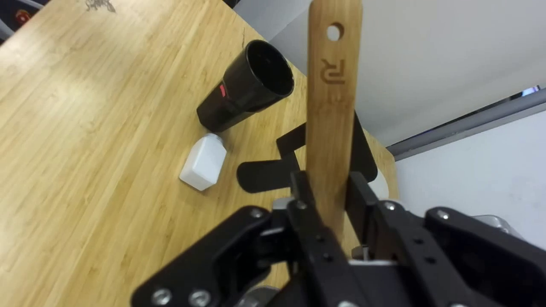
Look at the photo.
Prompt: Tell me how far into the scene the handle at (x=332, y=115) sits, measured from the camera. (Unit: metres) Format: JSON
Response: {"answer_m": 0.150}

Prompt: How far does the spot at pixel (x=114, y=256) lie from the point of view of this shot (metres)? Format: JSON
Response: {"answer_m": 0.305}

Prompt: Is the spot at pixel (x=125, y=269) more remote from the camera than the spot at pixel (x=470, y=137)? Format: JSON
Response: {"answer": false}

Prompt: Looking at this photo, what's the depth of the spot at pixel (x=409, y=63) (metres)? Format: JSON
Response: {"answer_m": 0.765}

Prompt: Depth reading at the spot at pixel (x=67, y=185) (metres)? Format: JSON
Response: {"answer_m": 0.300}

